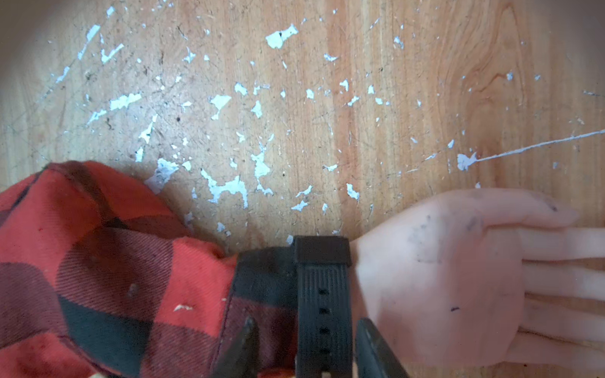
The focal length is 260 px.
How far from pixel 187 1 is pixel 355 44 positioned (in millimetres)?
109

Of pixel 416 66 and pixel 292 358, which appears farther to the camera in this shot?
pixel 416 66

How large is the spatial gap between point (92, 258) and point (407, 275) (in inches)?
5.45

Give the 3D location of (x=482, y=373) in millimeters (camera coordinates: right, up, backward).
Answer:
(125, -120, -175)

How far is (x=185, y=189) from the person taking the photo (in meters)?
0.168

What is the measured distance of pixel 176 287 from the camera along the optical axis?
0.112 m

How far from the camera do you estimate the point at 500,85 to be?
0.165m

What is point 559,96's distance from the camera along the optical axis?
0.166 m

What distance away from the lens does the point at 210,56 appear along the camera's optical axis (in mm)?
164

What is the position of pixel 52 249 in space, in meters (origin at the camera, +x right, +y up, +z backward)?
(-0.102, -0.023, -0.106)

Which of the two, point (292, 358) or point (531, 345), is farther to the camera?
point (531, 345)

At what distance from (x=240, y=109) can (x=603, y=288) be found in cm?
24.2

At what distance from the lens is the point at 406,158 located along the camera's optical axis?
16.7 centimetres

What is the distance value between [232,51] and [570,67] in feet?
0.729

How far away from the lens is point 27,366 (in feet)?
0.358

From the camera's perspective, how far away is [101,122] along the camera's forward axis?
0.165 meters

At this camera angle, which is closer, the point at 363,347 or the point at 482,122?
the point at 363,347

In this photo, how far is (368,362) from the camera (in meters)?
0.078

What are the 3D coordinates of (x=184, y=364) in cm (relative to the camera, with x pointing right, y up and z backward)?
(-4.7, -6.5, -10.3)

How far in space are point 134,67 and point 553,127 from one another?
0.276 meters

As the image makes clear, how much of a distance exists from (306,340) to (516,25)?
0.711 feet
